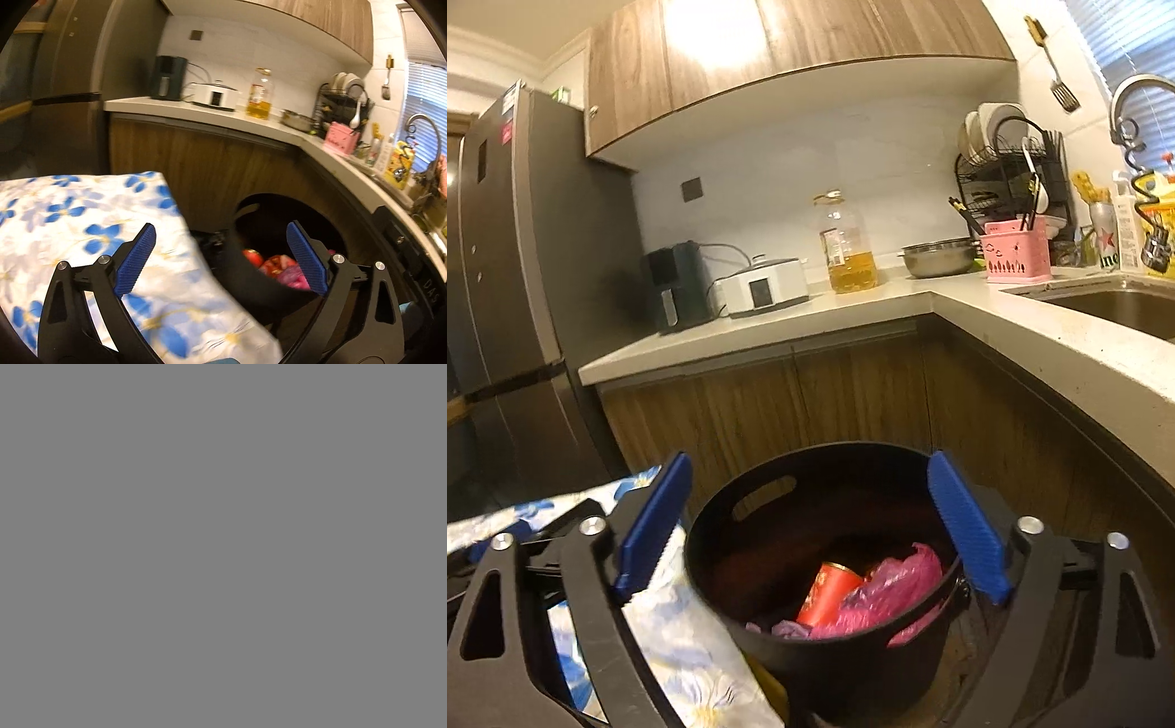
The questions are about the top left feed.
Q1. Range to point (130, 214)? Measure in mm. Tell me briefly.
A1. Point (130, 214) appears at a camera distance of 301 mm.

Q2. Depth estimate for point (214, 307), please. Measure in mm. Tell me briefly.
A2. The depth of point (214, 307) is 181 mm.

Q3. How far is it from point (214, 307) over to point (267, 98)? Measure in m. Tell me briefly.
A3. The distance of point (214, 307) from point (267, 98) is about 1.072 m.

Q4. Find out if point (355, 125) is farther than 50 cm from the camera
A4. Yes.

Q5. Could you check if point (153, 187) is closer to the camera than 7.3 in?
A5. No.

